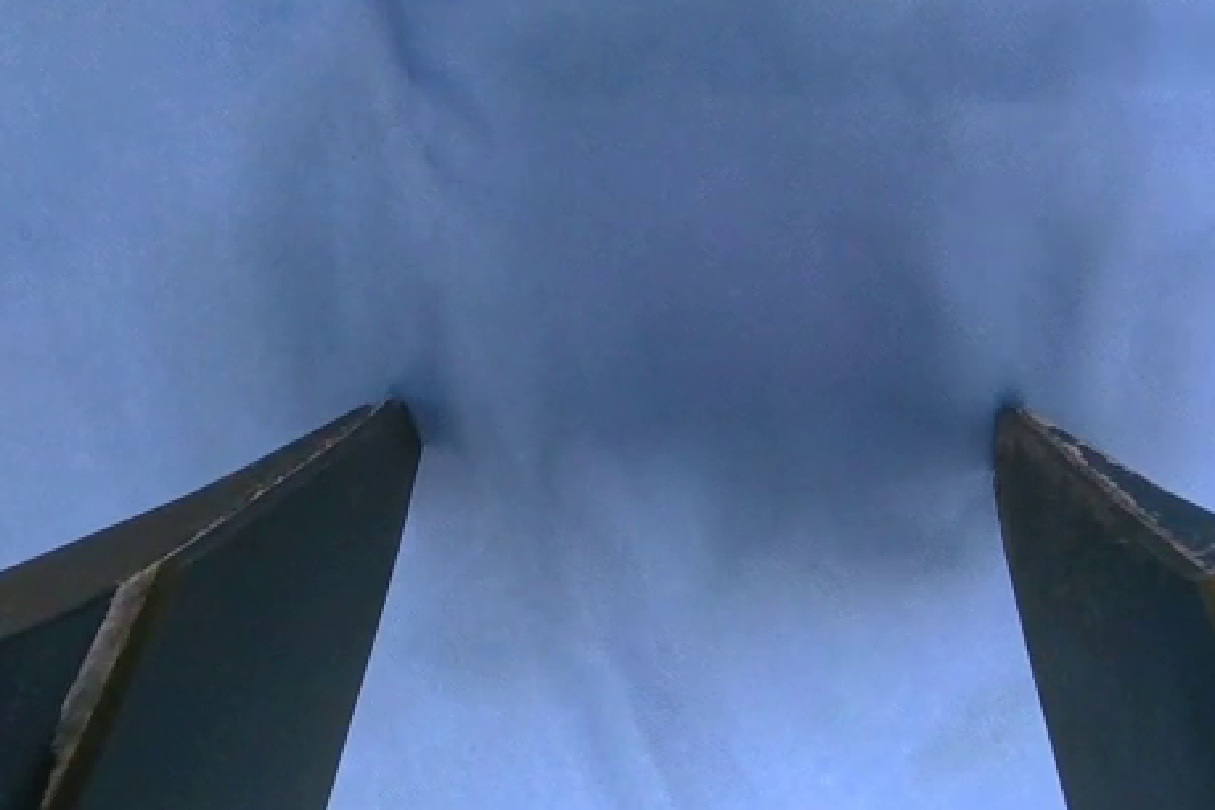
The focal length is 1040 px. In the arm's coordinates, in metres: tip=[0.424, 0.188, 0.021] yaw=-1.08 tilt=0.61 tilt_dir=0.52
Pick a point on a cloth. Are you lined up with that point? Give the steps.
Cloth: at (705, 59)
Spot straight below the gripper: (699, 431)
Error right in the picture ≈ 0.001 m
Error up in the picture ≈ 0.053 m
Picture right, in the arm's axes = (cos(yaw), sin(yaw)) = (cos(-1.08), sin(-1.08)) = (0.471, -0.882)
Picture up, in the arm's axes = (-sin(yaw), cos(yaw)) = (0.882, 0.471)
Move = error right * picture right + error up * picture up = 0.001 * (0.471, -0.882) + 0.053 * (0.882, 0.471) = (0.047, 0.024) m
New position = tip + move = (0.424, 0.188) + (0.047, 0.024) = (0.471, 0.212) m
Distance to move = sqrt(0.047^2 + 0.024^2) = 0.053 m
Lined up (within 0.02 m)? 0.053 >= 0.02, so no
